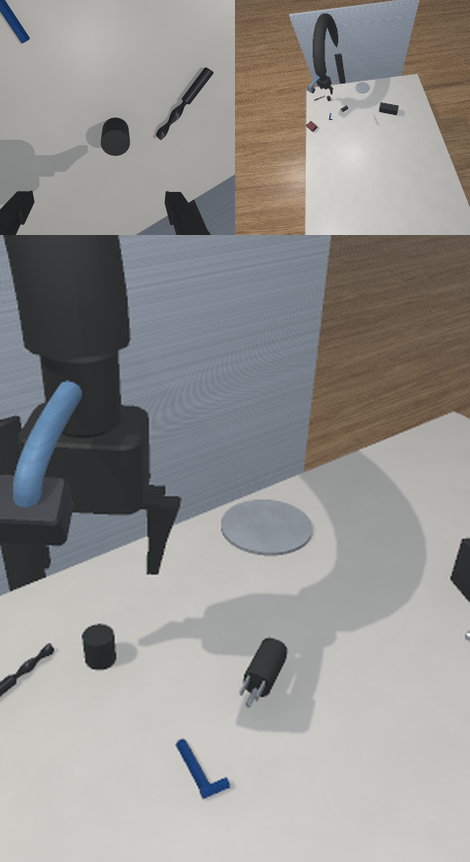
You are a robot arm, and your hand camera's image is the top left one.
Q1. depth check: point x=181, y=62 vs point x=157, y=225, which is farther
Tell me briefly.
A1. Point x=157, y=225, by depth.

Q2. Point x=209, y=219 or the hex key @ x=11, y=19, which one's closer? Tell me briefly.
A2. The hex key @ x=11, y=19, by the look of it.

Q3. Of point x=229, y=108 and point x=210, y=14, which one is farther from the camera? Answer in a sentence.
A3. It's point x=229, y=108.

